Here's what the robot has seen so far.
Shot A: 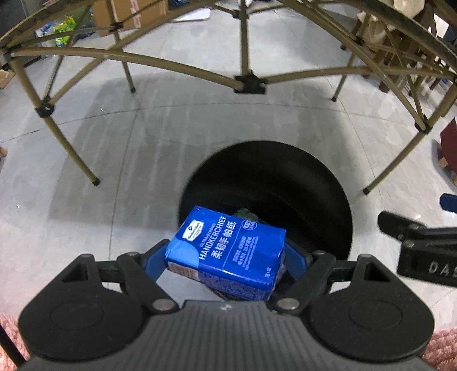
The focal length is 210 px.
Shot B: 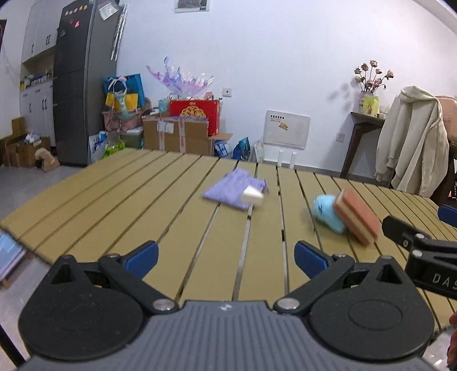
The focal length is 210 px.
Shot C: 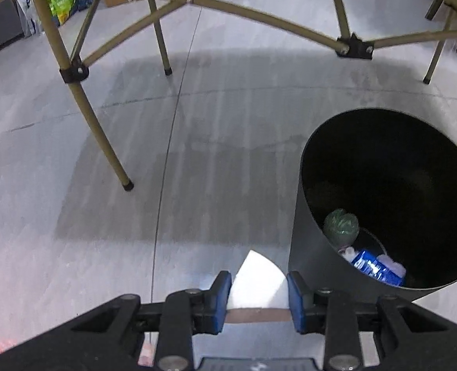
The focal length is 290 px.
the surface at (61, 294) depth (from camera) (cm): 50.9
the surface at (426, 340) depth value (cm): 5.4
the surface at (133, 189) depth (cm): 63.1
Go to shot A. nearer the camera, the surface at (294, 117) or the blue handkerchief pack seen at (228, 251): blue handkerchief pack seen at (228, 251)
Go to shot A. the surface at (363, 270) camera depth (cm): 7.5
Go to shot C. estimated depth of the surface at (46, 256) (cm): 55.9
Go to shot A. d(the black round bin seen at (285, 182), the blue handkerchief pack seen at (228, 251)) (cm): 25.2
